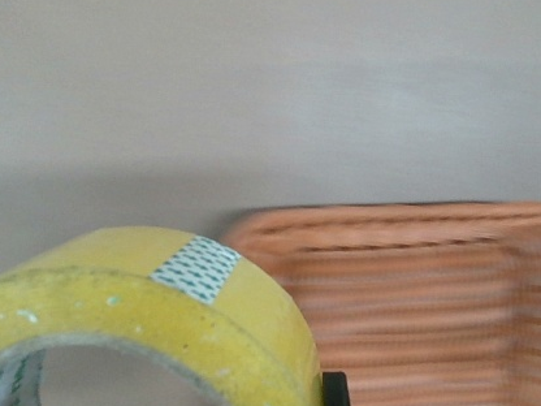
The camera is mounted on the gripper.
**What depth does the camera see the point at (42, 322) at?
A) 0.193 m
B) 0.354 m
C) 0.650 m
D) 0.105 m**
D)

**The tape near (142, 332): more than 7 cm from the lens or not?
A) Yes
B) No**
A)

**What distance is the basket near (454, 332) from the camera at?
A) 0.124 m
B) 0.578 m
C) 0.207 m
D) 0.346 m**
D)

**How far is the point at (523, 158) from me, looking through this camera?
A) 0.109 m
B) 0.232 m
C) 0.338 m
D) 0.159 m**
C)

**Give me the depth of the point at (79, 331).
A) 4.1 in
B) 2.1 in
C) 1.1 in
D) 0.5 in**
A)

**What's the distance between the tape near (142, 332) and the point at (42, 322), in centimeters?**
2.0 cm

